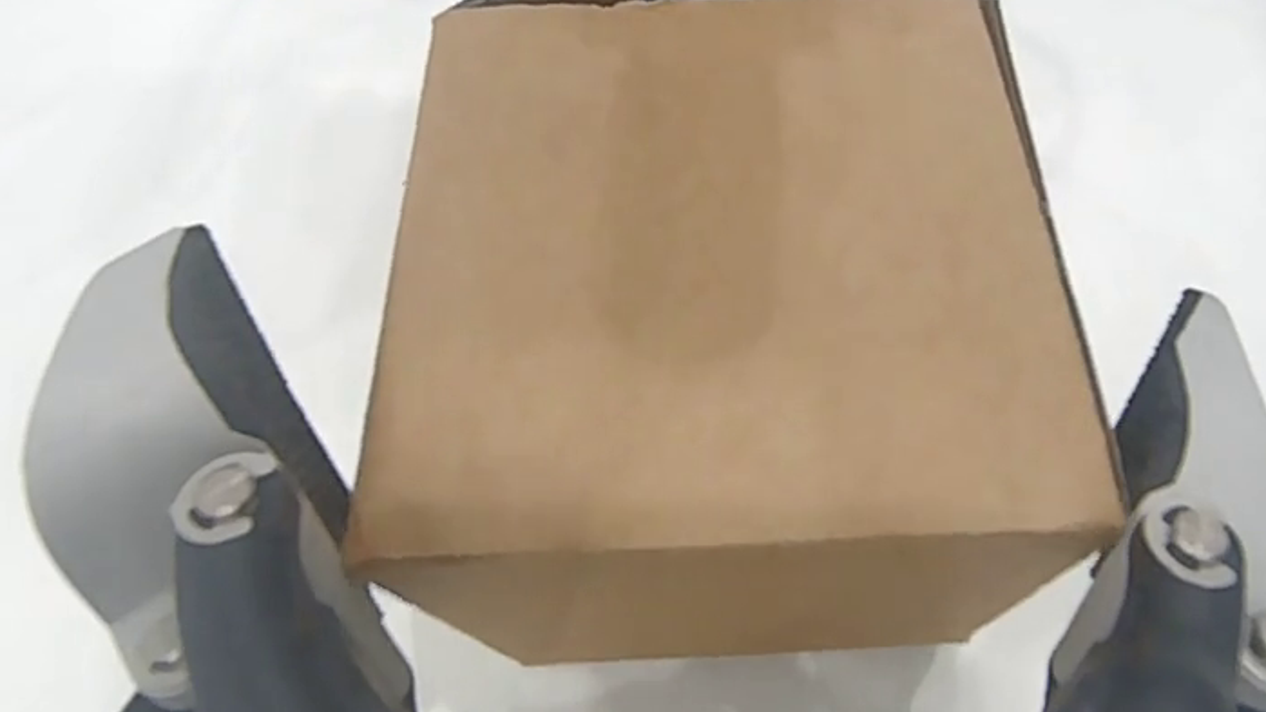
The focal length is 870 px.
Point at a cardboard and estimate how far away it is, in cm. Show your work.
Position in the image: (734, 357)
Edges: (386, 310), (1062, 275)
Apparent span = √((1062 - 386)² + (310 - 275)²) = 677 px
Real span ≈ 8.1 cm
Depth = focal length · real span / apparent span = 870 · 8.1 / 677 = 10.4 cm
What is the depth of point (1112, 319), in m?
0.19
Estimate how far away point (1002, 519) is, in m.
0.09
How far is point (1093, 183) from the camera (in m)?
0.21
